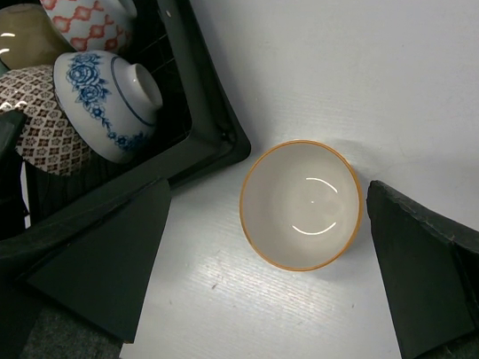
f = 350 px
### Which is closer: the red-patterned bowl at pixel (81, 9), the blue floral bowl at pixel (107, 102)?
Comparing the red-patterned bowl at pixel (81, 9) with the blue floral bowl at pixel (107, 102), the nearer to the camera is the blue floral bowl.

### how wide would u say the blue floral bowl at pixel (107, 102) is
Side to side, the width of the blue floral bowl at pixel (107, 102) is about 10.4 cm.

